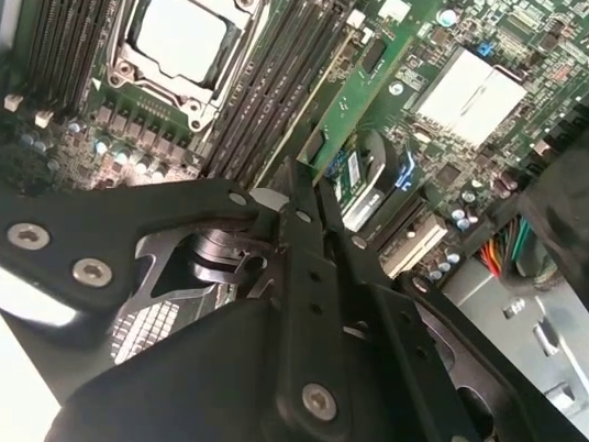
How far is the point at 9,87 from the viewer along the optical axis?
10.45 inches

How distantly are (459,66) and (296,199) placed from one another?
15.3 cm

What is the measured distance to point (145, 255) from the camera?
0.10m

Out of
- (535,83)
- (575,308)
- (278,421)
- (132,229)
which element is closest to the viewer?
(278,421)

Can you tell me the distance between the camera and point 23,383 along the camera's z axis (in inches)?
2.68

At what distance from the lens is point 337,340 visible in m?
0.08

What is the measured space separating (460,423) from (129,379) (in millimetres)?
55

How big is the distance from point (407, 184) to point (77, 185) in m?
0.23

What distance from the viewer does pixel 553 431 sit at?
9.1 centimetres

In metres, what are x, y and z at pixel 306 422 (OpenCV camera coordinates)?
(0.002, 0.029, 0.062)

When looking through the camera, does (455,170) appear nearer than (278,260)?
No

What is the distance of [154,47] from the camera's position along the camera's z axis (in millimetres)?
243

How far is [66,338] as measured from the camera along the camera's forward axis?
0.229 ft

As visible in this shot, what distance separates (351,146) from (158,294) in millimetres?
181

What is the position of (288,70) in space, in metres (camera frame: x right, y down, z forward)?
(-0.004, -0.087, 0.251)

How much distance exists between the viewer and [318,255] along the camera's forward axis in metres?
0.11

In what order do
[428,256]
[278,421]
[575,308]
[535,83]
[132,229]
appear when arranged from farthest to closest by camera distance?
[428,256] → [535,83] → [575,308] → [132,229] → [278,421]

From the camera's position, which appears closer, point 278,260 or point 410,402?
point 410,402

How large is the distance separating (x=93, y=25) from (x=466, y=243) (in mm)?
267

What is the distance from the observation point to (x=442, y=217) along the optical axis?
0.30 meters

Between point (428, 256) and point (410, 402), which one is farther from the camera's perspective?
point (428, 256)

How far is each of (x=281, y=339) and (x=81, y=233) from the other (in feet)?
0.14

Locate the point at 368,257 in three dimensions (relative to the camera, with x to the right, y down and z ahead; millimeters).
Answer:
(22, 11, 129)
